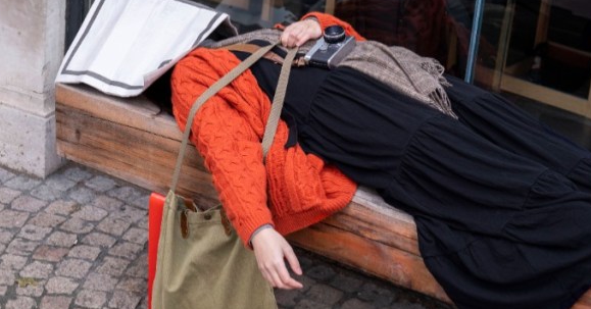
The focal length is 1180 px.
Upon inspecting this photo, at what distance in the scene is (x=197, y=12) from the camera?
182 inches

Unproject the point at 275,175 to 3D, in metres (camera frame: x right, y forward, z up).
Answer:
(-0.07, 3.89, -0.07)

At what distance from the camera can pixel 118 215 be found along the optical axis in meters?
5.05

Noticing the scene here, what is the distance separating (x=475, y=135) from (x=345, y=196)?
474mm

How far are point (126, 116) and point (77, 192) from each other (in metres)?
0.97

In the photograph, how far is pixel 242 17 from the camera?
5597mm

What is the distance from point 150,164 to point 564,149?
4.93 ft

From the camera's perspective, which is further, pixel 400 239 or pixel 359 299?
pixel 359 299

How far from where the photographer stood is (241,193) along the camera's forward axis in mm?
3669

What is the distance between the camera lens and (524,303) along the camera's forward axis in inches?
141

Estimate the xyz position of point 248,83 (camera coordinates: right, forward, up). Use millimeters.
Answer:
(-165, 4151, 251)

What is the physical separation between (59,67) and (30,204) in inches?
23.8

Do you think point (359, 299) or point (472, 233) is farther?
point (359, 299)

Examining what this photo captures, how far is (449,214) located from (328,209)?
41 cm

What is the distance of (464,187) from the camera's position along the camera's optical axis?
376 centimetres

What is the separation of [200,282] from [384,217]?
2.16 feet

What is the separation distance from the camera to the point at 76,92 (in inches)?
178

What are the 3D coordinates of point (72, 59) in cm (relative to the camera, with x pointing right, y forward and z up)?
(-87, 464, 37)

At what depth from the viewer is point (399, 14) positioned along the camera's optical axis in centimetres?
520

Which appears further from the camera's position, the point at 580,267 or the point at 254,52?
the point at 254,52

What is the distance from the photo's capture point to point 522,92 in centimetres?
507
